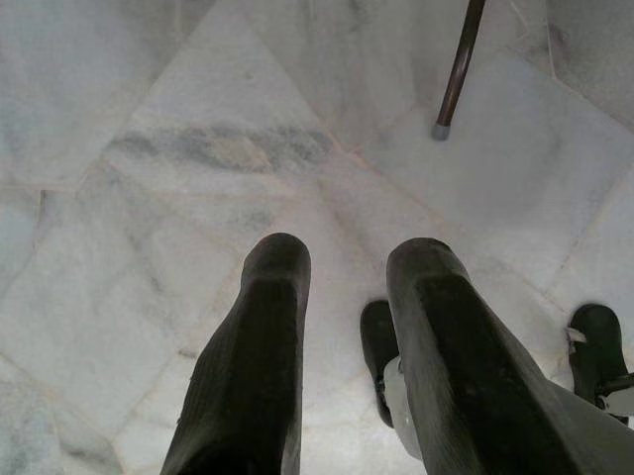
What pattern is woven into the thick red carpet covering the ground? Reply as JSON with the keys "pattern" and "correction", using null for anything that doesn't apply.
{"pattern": null, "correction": "The ground is not covered by a red carpet; it is a pale, stone-like floor with grey markings."}

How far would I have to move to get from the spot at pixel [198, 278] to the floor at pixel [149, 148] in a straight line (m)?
0.234 meters

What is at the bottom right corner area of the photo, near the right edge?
It is a person's foot in a dark shoe.

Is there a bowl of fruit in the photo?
No, there isn't.

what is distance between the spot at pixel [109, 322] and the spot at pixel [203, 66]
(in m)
0.455 meters

